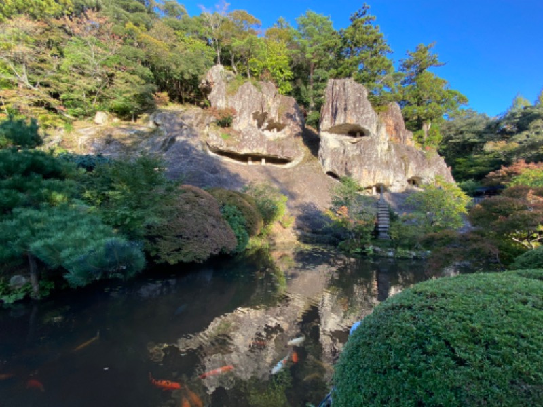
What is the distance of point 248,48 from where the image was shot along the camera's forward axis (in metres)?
22.0

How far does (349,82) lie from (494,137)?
47.7 feet

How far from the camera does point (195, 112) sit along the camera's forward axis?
18.6 metres

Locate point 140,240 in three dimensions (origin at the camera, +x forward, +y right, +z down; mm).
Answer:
(6137, -3163, 895)

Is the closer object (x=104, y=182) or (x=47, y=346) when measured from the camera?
(x=47, y=346)

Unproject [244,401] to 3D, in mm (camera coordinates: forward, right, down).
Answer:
(2848, -309, 2230)

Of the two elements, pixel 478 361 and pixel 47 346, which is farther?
pixel 47 346

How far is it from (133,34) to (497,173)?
28346mm

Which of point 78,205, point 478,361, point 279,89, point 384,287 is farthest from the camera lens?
point 279,89

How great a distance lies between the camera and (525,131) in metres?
18.4

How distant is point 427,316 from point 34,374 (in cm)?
432

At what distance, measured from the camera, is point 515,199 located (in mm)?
4129

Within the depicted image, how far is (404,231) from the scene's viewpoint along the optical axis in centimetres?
1104

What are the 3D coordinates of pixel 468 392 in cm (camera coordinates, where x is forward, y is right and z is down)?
(121, 94, 90)

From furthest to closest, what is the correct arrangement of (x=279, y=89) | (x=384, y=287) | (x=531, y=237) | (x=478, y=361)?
1. (x=279, y=89)
2. (x=384, y=287)
3. (x=531, y=237)
4. (x=478, y=361)

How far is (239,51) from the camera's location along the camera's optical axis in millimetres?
22562

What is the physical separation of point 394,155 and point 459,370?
1955 centimetres

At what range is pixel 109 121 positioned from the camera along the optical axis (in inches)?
709

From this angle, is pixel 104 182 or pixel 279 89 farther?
pixel 279 89

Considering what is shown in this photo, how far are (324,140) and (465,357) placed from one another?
19.0 metres

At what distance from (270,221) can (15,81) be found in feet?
56.4

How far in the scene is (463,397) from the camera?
1213 mm

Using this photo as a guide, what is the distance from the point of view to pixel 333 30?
884 inches
